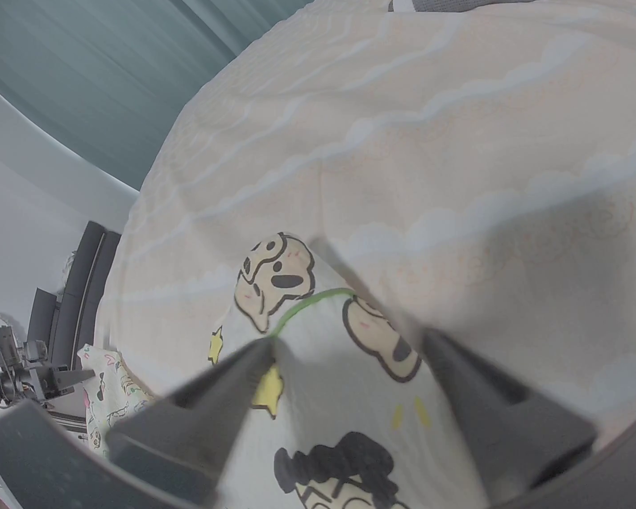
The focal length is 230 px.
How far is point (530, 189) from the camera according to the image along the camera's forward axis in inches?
2.62

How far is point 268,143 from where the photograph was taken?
0.196 m

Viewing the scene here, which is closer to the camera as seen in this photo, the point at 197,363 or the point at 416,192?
the point at 416,192

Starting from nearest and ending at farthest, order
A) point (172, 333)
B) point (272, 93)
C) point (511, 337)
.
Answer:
1. point (511, 337)
2. point (172, 333)
3. point (272, 93)

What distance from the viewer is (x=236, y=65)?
581mm

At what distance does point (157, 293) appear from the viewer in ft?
0.772

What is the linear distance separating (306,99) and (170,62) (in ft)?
4.637

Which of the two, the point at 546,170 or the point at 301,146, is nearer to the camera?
the point at 546,170

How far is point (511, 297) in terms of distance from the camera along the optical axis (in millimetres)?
64

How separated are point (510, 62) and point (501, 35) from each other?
0.109ft

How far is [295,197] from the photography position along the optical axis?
0.481ft

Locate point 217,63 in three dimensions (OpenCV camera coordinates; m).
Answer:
(-0.572, -0.991, 0.932)

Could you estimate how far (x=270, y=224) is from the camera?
15.2 centimetres

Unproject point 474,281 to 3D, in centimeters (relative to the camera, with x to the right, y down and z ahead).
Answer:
(5.6, 1.1, 7.3)

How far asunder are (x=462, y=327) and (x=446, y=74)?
0.146m

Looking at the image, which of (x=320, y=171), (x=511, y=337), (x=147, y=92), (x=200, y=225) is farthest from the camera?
(x=147, y=92)

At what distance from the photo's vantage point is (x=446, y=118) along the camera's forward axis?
0.097 m

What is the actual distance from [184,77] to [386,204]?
155.0cm

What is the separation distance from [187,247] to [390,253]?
206 mm

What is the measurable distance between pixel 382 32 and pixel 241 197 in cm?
21.5

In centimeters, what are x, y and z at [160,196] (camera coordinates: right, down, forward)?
(-30.3, -10.0, 38.6)

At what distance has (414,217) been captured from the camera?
0.311 ft
